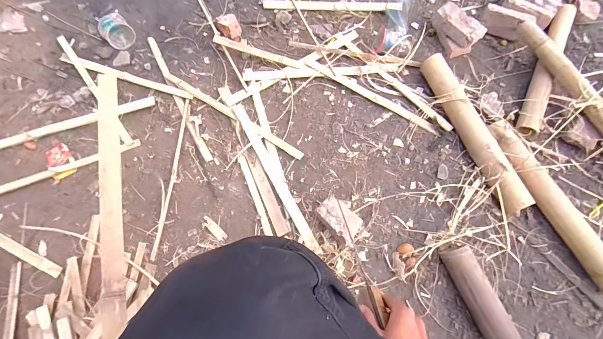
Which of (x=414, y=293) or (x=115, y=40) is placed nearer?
(x=414, y=293)

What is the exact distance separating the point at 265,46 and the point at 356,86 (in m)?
0.383

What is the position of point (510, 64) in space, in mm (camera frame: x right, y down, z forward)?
(752, -381, 1061)

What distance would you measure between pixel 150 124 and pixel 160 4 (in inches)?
21.99

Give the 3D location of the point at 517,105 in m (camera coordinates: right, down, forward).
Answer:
(0.720, -0.215, 0.980)

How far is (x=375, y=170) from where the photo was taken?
2.997 ft

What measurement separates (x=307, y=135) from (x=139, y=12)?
2.844ft

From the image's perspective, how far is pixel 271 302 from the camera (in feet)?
0.486

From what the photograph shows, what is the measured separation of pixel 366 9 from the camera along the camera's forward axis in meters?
1.140

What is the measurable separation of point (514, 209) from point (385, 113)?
0.470m

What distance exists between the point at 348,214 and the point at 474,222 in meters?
0.392

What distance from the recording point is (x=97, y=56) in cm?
108.2

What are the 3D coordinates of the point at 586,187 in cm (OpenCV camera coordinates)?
(87.5, 5.7, 90.2)

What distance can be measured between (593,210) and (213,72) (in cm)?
126.8

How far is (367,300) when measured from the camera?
45.5 cm

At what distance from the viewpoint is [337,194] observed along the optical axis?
2.946 feet

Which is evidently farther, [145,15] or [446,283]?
[145,15]

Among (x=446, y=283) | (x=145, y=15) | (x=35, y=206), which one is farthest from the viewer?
(x=145, y=15)

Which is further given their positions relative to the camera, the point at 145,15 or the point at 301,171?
the point at 145,15

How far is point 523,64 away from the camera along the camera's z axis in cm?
106.1

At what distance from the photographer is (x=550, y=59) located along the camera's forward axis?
96.2 cm

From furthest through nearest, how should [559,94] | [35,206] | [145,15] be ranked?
[145,15], [559,94], [35,206]

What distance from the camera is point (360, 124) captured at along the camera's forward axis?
970mm
